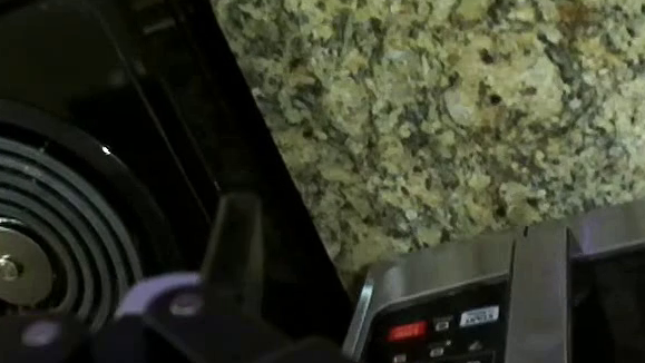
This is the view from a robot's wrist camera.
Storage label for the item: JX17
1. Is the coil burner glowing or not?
The coil burner is not glowing.
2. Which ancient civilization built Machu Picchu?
Machu Picchu was built by the Inca.
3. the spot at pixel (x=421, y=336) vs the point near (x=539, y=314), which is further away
the spot at pixel (x=421, y=336)
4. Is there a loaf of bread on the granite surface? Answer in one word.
No
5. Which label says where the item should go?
JX17
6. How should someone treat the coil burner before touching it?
Make sure it's cool first.
